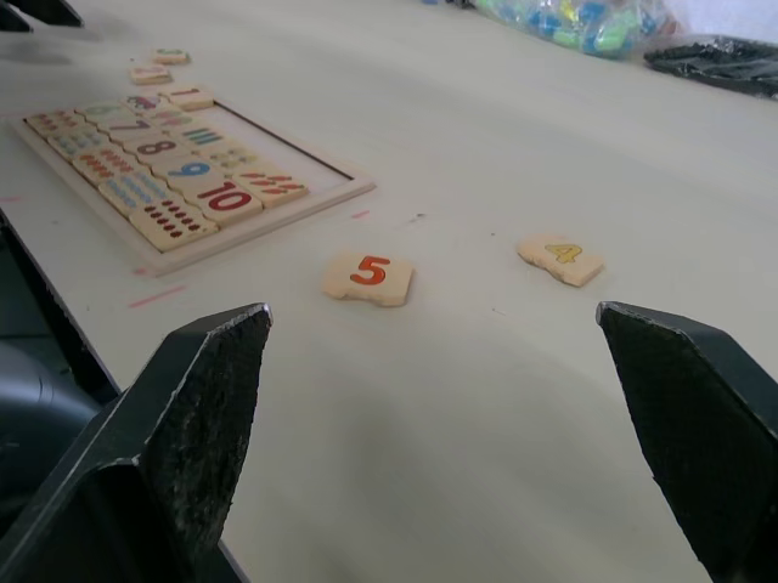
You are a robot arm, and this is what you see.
Please say whether the tile is narrow enough for gripper fingers that open to 0.02m. Reply YES or NO.
NO
Looking from the tile in the image, is the puzzle board at (x=260, y=160) up or down?
Up
Which lateral direction should the puzzle board at (x=260, y=160) be displaced in so that it is horizontally centred in the frame, the camera remaining stationary?
Right
